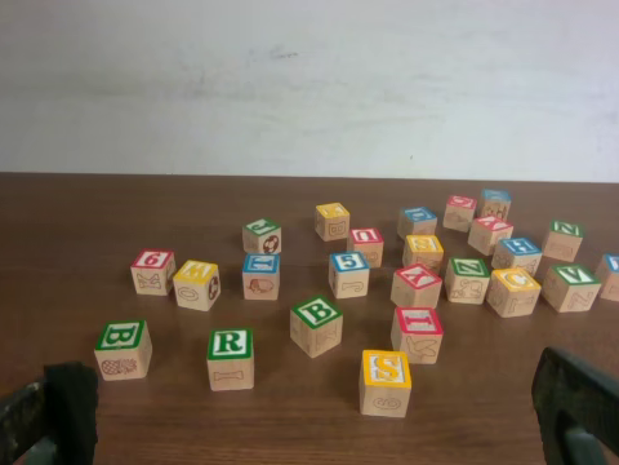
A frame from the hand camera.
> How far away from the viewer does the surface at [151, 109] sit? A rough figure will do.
The surface at [151, 109] sits about 59 centimetres away.
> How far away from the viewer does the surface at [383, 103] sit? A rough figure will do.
The surface at [383, 103] sits about 57 centimetres away.
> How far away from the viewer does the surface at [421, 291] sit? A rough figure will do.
The surface at [421, 291] sits about 35 centimetres away.
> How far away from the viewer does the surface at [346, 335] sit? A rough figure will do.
The surface at [346, 335] sits about 34 centimetres away.
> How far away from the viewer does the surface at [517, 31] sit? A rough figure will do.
The surface at [517, 31] sits about 53 centimetres away.
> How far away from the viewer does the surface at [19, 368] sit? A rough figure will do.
The surface at [19, 368] sits about 31 centimetres away.
